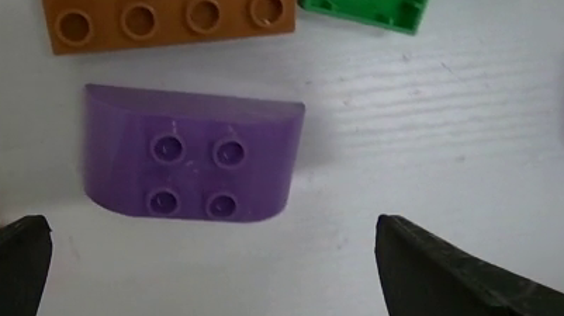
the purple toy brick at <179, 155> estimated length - 6 centimetres
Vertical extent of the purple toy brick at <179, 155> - 2 centimetres
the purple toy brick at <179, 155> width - 3 centimetres
